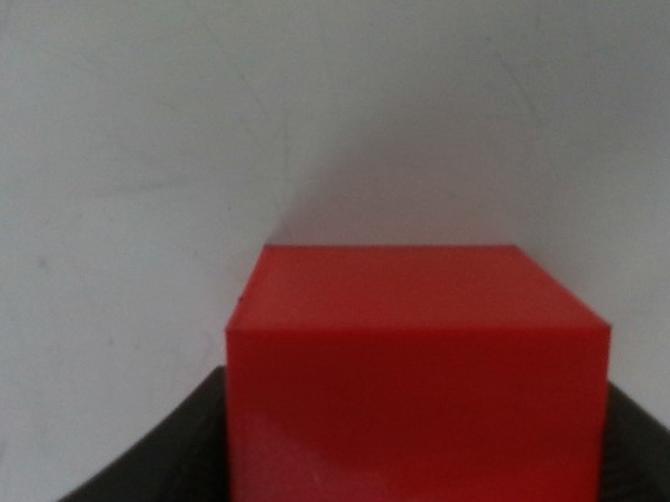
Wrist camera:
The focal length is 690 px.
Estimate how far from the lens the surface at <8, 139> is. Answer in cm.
The surface at <8, 139> sits about 12.8 cm away.

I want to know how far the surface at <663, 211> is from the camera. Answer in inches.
Estimated at 5.3 in.

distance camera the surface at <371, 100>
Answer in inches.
Roughly 5.1 in from the viewpoint.

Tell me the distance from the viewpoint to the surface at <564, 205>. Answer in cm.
About 13.4 cm.

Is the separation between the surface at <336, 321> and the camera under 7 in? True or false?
True

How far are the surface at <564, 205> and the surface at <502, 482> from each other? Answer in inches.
approx 2.4 in

